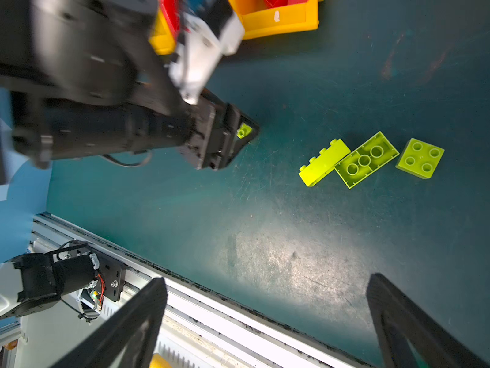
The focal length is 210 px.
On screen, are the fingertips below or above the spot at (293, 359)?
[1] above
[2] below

1

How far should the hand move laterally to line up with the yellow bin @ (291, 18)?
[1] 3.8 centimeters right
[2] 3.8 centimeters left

1

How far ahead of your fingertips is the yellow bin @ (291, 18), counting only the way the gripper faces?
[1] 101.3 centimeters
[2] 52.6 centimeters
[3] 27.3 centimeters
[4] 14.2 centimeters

3

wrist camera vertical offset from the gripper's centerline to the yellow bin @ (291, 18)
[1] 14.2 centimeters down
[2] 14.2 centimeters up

2

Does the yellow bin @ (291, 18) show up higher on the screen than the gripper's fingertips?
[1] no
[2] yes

2

